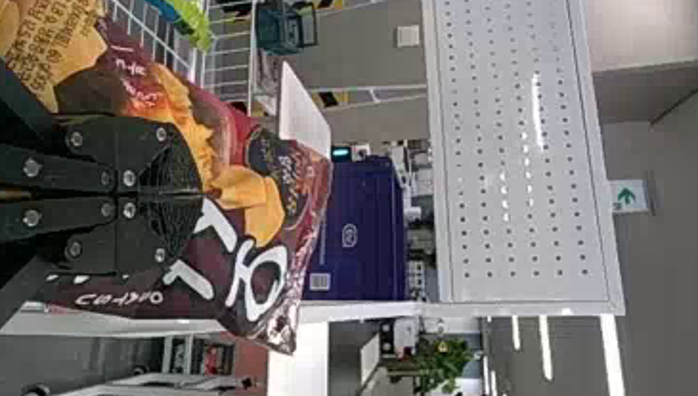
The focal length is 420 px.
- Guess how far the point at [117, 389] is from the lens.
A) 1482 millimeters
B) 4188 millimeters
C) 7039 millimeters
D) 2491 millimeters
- A)
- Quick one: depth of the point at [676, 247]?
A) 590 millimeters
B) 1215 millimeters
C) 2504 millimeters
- C)
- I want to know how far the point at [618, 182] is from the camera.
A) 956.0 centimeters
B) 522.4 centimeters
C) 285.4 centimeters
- C)
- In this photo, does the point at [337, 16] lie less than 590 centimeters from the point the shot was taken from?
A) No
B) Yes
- B)
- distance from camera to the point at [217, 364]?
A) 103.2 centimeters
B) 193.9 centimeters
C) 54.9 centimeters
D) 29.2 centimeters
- B)
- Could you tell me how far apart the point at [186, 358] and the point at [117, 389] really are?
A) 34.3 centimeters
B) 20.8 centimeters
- A)
